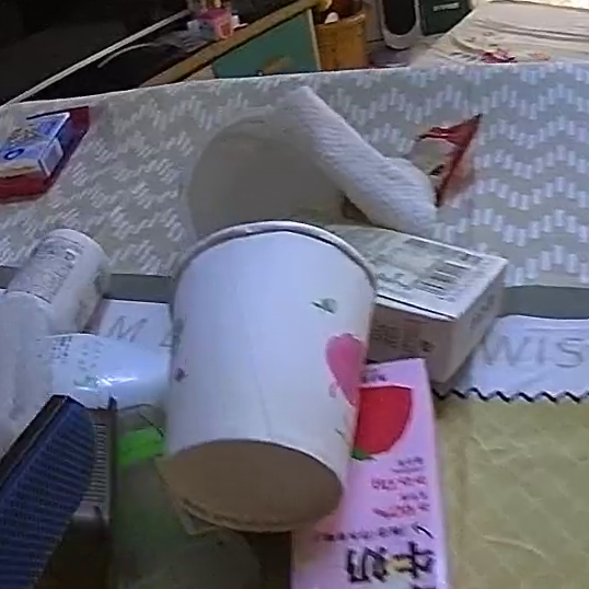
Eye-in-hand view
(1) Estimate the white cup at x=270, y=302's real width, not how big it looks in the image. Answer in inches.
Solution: 2.5
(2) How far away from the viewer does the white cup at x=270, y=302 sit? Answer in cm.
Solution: 22.5
